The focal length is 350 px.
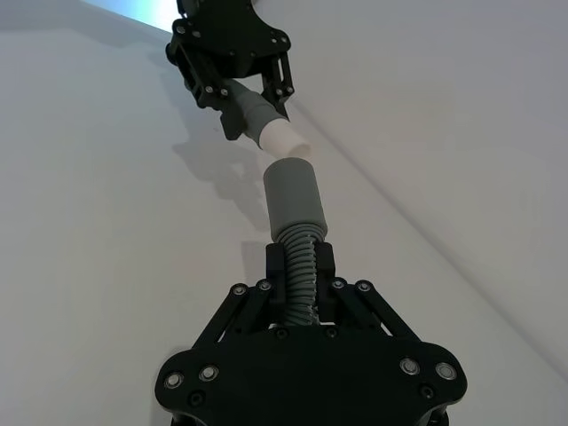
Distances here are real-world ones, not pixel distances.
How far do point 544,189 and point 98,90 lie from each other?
1.813 ft

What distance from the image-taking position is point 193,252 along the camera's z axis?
294mm

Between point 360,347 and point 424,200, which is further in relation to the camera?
point 424,200

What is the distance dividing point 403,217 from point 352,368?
0.447 meters

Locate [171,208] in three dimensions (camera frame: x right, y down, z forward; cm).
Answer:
(-10.6, -0.4, 32.3)

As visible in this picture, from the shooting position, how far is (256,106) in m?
0.220

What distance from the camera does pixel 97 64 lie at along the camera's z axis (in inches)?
18.22

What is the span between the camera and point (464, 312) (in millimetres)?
407

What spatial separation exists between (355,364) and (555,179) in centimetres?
43.0

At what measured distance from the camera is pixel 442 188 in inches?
20.30

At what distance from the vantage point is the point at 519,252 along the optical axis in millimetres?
444

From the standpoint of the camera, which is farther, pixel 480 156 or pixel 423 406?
pixel 480 156

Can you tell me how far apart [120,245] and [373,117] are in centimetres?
46.5

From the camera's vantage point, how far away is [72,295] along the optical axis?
23.1cm

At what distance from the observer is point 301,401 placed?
99 mm

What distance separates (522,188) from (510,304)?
154mm

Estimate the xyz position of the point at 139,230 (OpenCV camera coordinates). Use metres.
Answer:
(-0.122, 0.015, 0.291)

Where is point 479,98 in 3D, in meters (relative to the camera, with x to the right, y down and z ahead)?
(0.261, -0.155, 0.465)

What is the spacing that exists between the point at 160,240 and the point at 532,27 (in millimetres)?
488

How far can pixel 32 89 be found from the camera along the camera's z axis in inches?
14.72

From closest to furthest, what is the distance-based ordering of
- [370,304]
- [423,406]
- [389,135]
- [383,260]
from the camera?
[423,406] < [370,304] < [383,260] < [389,135]

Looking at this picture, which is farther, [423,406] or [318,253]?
[318,253]

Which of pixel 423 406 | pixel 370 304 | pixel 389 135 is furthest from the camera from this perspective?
pixel 389 135
